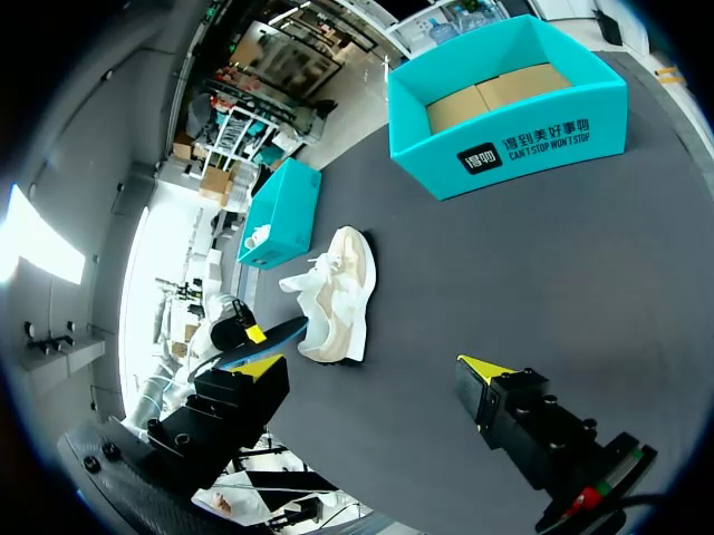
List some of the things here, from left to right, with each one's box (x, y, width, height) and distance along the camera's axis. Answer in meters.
- brown cardboard box: [171, 342, 16, 16]; 3.023 m
- brown cardboard box: [184, 324, 15, 18]; 3.348 m
- white metal rack: [192, 106, 86, 73]; 3.300 m
- brown cardboard box: [200, 166, 32, 37]; 2.220 m
- turquoise open box: [238, 158, 83, 111]; 0.648 m
- white beige sneaker: [279, 226, 97, 137]; 0.416 m
- brown cardboard box: [426, 86, 63, 48]; 0.378 m

